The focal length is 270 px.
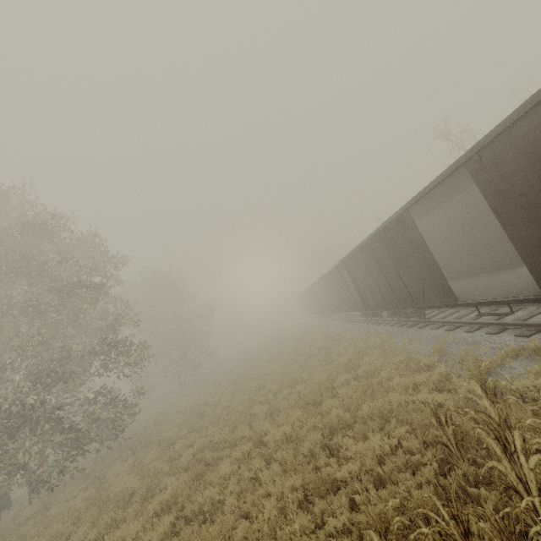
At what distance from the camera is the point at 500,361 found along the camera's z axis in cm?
683

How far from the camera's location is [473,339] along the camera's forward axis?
8.66 meters

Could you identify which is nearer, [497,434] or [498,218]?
[497,434]

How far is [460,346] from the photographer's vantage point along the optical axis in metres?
8.91

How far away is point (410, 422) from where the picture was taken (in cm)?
666

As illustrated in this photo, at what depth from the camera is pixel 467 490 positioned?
4242 millimetres

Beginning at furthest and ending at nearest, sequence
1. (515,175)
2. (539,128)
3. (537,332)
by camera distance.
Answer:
(537,332), (515,175), (539,128)

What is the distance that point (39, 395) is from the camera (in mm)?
11586

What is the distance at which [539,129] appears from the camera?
470cm

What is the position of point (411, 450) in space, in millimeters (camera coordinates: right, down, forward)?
(2988, 3831, 5742)

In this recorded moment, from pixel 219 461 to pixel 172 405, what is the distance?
1599cm

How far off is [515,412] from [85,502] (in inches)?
506

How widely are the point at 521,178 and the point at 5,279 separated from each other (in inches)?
718

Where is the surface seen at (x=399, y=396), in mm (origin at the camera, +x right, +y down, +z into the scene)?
(3476, 3384, 7293)

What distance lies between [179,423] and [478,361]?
15119 millimetres

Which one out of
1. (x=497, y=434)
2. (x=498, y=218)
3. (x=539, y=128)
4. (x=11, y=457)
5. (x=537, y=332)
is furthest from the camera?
(x=11, y=457)

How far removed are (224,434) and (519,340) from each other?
1020 centimetres

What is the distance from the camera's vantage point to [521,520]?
2.38 m

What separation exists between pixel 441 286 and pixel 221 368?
31.3 meters

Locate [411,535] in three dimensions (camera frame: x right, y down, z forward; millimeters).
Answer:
(1384, 2606, 2660)

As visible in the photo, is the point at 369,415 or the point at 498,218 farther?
the point at 369,415

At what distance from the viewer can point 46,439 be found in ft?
35.3

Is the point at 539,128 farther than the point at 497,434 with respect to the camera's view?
Yes
